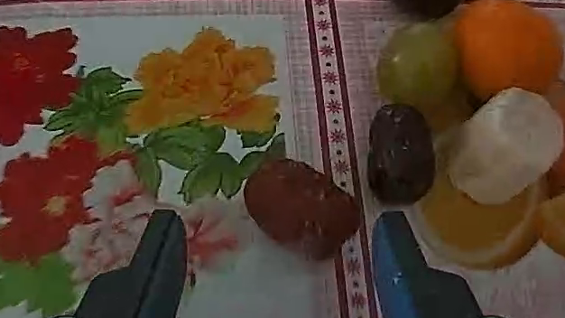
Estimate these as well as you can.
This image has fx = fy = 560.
A curtain drawn sideways across the camera's view hides the dark red date sooner than the white chunk. Was it drawn from the left or right?
A. left
B. right
A.
Picture a shutter sliding down over the image from the top. Which gets covered first: the green grape at (417, 62) or the dark red date?
A. the green grape
B. the dark red date
A.
To close the gap between the white chunk and the green grape at (417, 62) by moving only the green grape at (417, 62), which way should the arm slide it in the image, left or right?
A. left
B. right
B.
A person faces the camera. To push the dark red date toward the green grape at (417, 62), which way should they slide it, their left or right?
A. left
B. right
A.
If the screen darkens row by row starting at the bottom, which of the white chunk or the green grape at (417, 62) goes dark first?
A. the white chunk
B. the green grape
A.
